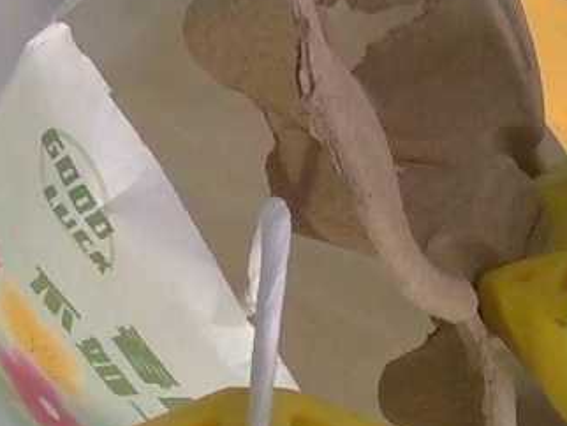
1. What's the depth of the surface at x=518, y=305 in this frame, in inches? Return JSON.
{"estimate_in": 5.7}
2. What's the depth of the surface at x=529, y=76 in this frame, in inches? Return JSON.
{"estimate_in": 7.4}
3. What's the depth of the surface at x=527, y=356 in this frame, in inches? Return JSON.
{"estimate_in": 5.9}
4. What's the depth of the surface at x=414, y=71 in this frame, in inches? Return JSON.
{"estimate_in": 7.6}
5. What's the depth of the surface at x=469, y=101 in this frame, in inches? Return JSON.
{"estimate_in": 7.5}
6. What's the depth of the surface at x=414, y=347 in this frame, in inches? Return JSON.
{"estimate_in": 7.2}
